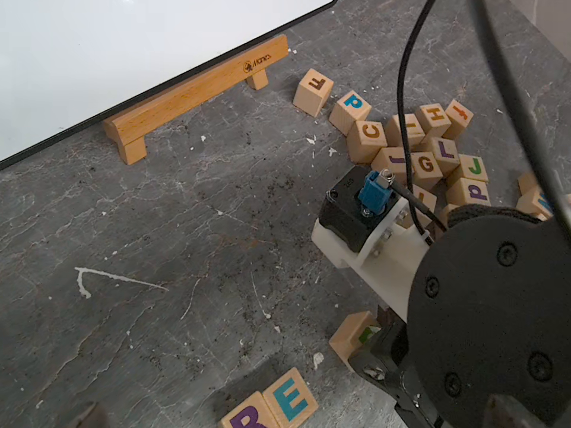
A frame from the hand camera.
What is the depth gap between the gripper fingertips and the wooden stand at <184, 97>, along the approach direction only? 274 millimetres in the pointing direction.
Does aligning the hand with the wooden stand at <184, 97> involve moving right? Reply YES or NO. NO
